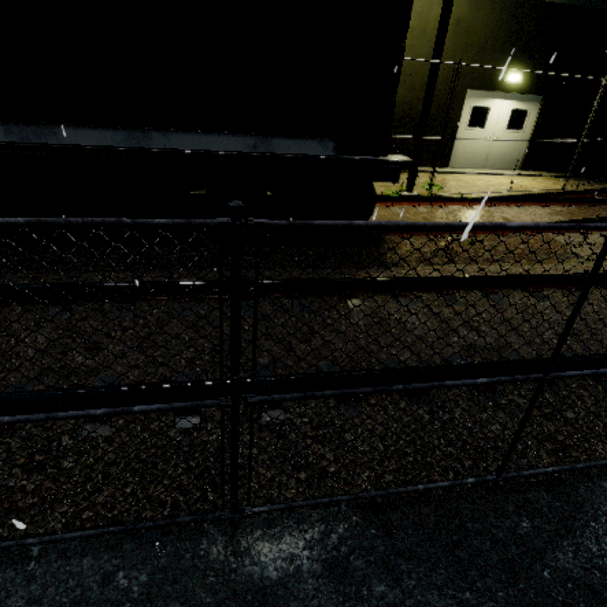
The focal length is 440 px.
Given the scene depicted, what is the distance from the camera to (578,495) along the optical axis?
3482 mm

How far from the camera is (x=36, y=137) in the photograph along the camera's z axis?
6.10m

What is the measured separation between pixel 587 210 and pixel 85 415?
1318 centimetres

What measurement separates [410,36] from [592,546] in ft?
49.1

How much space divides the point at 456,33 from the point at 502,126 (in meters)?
3.61

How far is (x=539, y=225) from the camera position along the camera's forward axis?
2387mm

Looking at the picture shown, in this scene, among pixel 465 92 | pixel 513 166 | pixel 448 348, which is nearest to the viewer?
pixel 448 348

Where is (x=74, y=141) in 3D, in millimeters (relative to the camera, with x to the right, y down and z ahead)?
(-3174, -2202, 6215)

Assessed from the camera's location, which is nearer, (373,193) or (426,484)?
(426,484)

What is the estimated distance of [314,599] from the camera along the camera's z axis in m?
2.54

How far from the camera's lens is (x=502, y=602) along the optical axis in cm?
264

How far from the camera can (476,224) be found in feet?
7.52

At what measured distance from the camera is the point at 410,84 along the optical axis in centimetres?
1494

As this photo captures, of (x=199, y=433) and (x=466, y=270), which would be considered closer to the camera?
(x=199, y=433)

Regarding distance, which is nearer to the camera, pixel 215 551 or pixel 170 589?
pixel 170 589

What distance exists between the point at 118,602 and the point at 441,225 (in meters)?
2.80

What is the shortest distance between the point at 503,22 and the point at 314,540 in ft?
55.5

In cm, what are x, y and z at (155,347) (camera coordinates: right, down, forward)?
(-157, 48, 456)

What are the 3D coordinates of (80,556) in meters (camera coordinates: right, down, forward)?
(-1.44, 1.64, 2.64)

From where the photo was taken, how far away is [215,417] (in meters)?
3.66

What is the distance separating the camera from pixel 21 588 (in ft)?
8.00

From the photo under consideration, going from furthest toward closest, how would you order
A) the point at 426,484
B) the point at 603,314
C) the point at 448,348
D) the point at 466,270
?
the point at 466,270, the point at 603,314, the point at 448,348, the point at 426,484

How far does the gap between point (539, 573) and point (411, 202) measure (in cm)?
897
